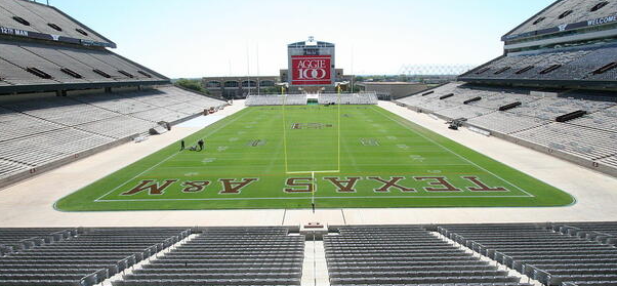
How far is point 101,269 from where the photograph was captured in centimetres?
846

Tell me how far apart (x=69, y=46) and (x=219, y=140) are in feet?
109

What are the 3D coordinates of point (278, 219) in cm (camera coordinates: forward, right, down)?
(1515, -130, 332)

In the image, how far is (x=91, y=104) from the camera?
134 ft

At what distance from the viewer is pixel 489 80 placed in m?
50.5

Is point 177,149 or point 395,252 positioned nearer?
point 395,252

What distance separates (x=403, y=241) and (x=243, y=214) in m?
7.52

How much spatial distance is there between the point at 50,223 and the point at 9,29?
37.7 m

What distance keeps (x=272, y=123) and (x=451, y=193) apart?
29093 millimetres

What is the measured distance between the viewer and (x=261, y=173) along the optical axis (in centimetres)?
2231

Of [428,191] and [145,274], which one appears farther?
[428,191]

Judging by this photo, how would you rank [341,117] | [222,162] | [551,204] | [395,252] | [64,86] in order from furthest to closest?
[341,117], [64,86], [222,162], [551,204], [395,252]

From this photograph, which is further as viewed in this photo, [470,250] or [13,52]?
[13,52]

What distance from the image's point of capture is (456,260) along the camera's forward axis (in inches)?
360

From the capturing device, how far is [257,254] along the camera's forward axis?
9901 mm

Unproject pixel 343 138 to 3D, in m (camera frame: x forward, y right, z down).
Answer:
(33.35, 3.36, -0.37)

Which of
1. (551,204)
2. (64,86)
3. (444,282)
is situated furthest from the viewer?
(64,86)

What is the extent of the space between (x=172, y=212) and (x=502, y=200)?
51.8ft

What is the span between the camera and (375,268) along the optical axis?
854 cm

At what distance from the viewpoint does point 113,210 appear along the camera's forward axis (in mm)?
16584

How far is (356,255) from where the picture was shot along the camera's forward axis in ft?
31.9

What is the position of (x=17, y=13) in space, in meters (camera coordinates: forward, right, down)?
(46.25, -37.36, -16.58)

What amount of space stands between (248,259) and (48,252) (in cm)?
599
